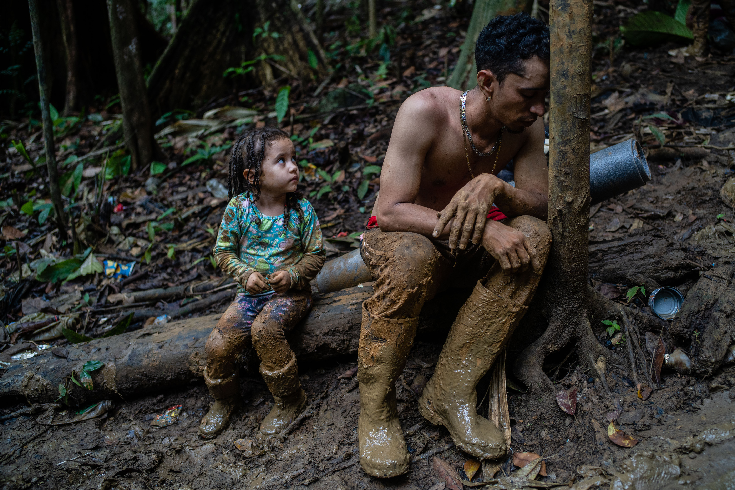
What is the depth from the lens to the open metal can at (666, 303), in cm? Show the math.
Edges: (648, 301), (683, 301)
True size across the line of sight ≈ 21.2 cm
Apparent size = 683 − 648 = 35 px
Focal length ≈ 460 px
Depth = focal length × true size ÷ apparent size = 460 × 21.2 ÷ 35 = 278.6 cm
